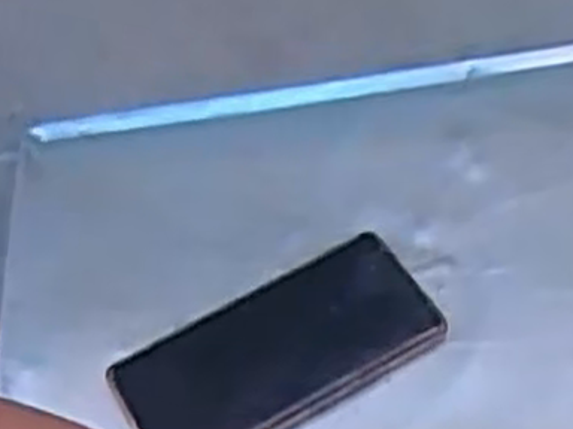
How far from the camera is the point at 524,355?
1.827 ft

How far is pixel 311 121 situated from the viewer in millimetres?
677

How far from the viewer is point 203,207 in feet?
2.158

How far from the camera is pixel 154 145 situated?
0.690m

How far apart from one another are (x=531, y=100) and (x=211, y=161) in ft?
0.639

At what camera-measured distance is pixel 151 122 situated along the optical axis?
69.7 cm

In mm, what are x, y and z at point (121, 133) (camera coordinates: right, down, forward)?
(-103, -51, 696)

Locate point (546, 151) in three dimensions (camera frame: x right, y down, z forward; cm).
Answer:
(14.8, -3.6, 63.0)

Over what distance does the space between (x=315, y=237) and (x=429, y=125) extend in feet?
0.322

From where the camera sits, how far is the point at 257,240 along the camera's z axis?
636mm

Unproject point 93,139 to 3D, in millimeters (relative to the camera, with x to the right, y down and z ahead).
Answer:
(-121, -47, 698)

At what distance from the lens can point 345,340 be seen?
56.5 cm

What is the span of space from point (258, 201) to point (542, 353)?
0.617 ft

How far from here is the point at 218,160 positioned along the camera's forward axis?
2.217 ft

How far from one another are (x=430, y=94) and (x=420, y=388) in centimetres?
19.7

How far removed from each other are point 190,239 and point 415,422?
17.7 centimetres

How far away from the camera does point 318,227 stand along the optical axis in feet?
2.065

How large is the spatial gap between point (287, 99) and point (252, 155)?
0.042 meters
